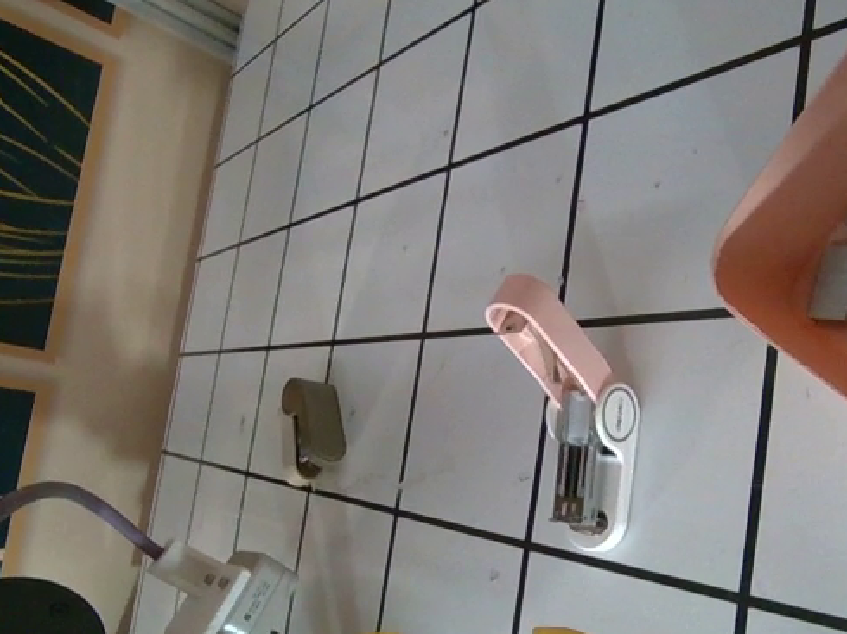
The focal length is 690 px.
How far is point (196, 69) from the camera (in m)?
0.77
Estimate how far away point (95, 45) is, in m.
0.71
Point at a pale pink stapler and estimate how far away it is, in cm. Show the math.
Location: (592, 408)
Endpoints: (535, 279), (621, 540)
Span in pixels = √((621 - 535)² + (540 - 279)²) = 275 px
Real span ≈ 10.6 cm
Depth = focal length · real span / span in pixels = 690 · 10.6 / 275 = 26.6 cm
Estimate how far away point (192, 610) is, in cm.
33.2
